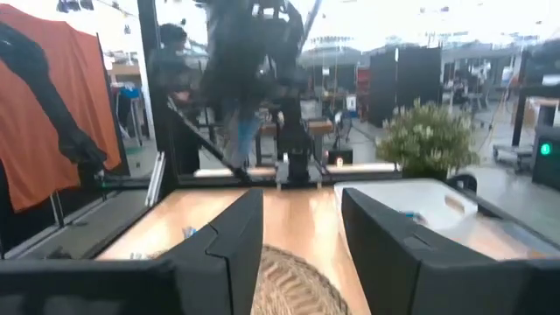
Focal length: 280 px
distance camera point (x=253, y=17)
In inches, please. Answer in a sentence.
Measured from the camera, point (x=253, y=17) is 11.7 in away.
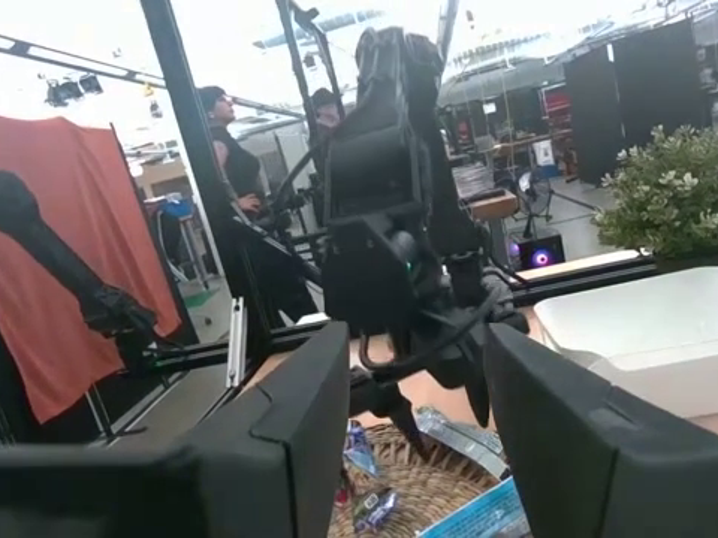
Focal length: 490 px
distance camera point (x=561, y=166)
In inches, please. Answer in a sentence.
Measured from the camera, point (x=561, y=166) is 178.9 in away.
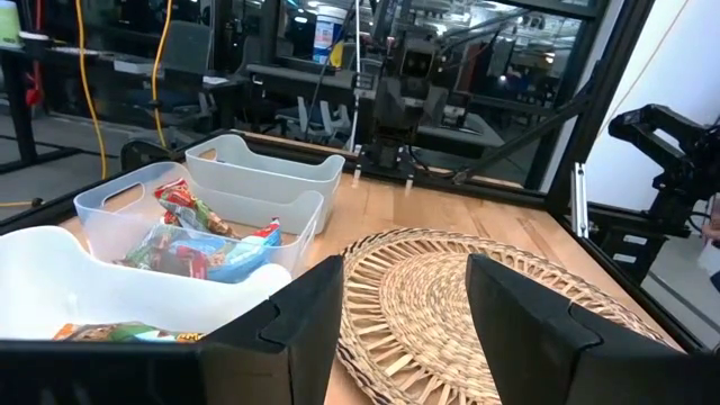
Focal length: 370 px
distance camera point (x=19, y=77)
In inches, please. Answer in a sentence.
Measured from the camera, point (x=19, y=77) is 93.1 in away.
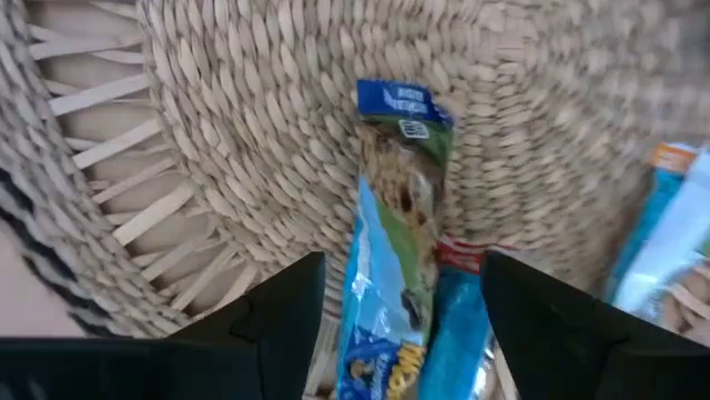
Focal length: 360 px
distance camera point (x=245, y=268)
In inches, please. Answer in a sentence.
Measured from the camera, point (x=245, y=268) is 5.4 in away.
